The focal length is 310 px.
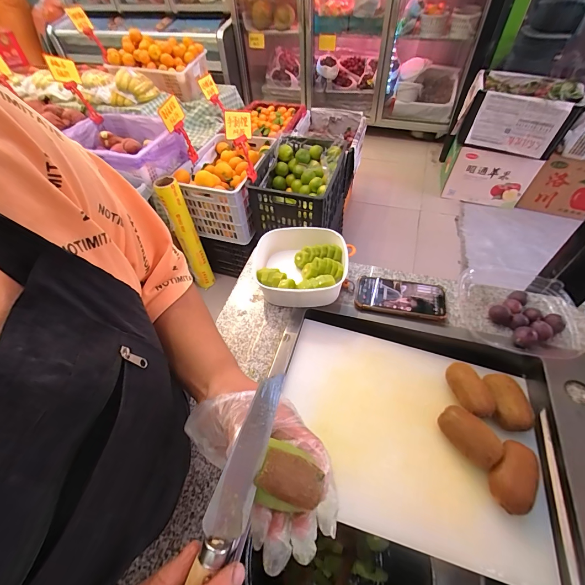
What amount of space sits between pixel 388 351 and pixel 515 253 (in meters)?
1.417

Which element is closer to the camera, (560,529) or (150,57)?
(560,529)

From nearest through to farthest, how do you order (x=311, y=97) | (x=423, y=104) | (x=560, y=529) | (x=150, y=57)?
(x=560, y=529) < (x=150, y=57) < (x=423, y=104) < (x=311, y=97)

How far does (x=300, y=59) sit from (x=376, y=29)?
583 millimetres

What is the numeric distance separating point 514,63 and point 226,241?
1.475m

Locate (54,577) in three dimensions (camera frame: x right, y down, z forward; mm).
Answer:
(-132, 158, 171)

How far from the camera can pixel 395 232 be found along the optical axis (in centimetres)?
197.1

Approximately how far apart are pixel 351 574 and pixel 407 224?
5.950ft

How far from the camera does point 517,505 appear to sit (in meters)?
0.365

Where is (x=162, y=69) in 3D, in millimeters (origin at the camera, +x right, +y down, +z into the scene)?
(-624, -1070, 1479)

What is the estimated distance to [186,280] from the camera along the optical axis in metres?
0.384

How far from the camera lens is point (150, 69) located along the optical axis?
4.810ft

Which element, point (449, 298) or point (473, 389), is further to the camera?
point (449, 298)

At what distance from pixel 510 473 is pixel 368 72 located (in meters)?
2.276

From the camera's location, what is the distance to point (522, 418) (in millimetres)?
419

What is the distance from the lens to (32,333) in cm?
17.8

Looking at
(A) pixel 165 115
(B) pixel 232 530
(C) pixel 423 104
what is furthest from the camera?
(C) pixel 423 104

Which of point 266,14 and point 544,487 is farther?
point 266,14

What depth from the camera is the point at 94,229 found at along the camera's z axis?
0.230 metres

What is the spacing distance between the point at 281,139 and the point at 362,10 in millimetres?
763

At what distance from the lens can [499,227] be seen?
5.377 feet

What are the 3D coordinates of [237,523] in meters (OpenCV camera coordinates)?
(-0.038, 0.157, 0.209)

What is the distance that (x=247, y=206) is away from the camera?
148.3 cm
